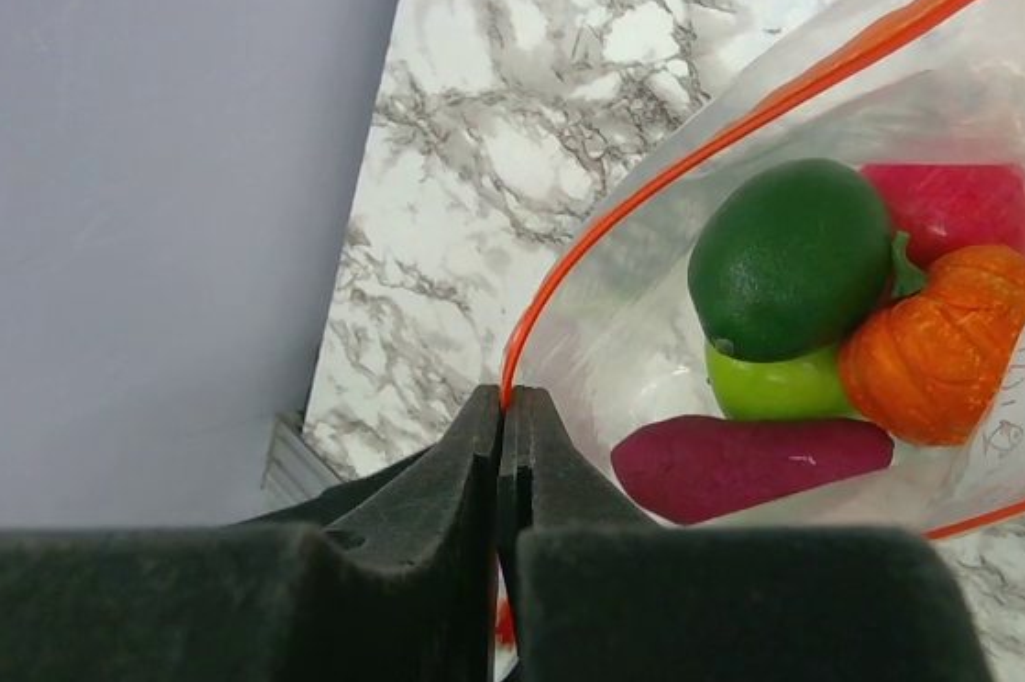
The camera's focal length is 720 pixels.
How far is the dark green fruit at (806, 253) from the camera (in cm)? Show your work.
Actual span ≈ 7.2 cm
Edges: (691, 299), (889, 221)
Span in pixels = √((889 - 691)² + (299 - 221)²) = 213 px
Distance = focal length · actual span / span in pixels = 720 · 7.2 / 213 = 24.3 cm
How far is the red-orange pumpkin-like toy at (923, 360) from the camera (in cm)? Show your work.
Actual span ≈ 6.8 cm
Edges: (888, 430), (980, 247)
Span in pixels = √((980 - 888)² + (430 - 247)²) = 205 px
Distance = focal length · actual span / span in pixels = 720 · 6.8 / 205 = 23.9 cm
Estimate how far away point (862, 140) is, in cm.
30.9
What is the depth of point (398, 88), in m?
0.628
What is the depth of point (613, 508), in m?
0.083
